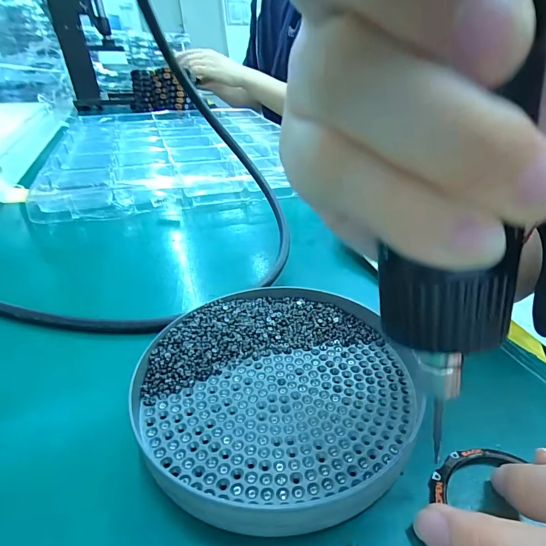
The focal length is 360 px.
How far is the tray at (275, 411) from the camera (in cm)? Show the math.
Edge pixels: (129, 411), (424, 411)
True size ≈ 12.5 cm
Size in the image = 424 − 129 = 295 px
Depth = focal length × true size ÷ size in the image = 360 × 12.5 ÷ 295 = 15.3 cm
